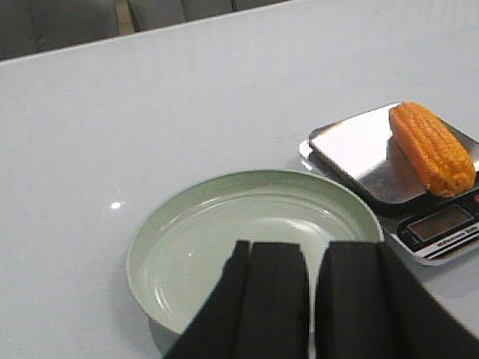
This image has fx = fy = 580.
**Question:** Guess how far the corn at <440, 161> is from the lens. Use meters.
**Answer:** 0.464

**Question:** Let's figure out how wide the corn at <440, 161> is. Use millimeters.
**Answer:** 43

